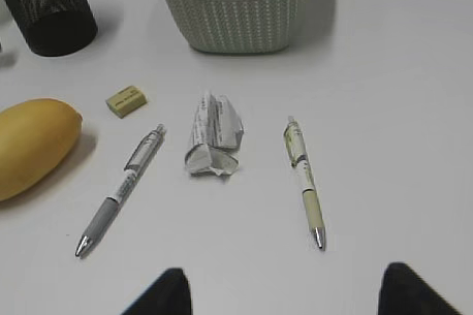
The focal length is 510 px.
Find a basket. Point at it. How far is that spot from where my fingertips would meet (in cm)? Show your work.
Where the fingertips would meet: at (286, 304), depth ~ 12.1 cm
Basket: at (244, 11), depth ~ 48.6 cm
Ahead = object depth - fingertip depth = 48.6 - 12.1 = 36.5 cm
Right of the fingertips ~ -4.4 cm
Down from the fingertips ~ -20.4 cm
Total distance = sqrt(ahead**2 + right**2 + down**2) = sqrt(36.5**2 + (-4.4)**2 + (-20.4)**2) = 42.0 cm
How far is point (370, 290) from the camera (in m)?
0.370
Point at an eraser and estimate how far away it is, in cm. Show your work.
Pixel: (129, 98)
Edge pixels: (112, 110), (141, 92)
Span in the image = sqrt((141 - 112)**2 + (110 - 92)**2) = 34 px
Actual span ~ 3.3 cm
Depth = focal length * actual span / span in the image = 510 * 3.3 / 34 = 49.5 cm
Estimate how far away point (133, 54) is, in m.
0.551
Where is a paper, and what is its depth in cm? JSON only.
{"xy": [217, 134], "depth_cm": 44.2}
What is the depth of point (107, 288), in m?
0.380
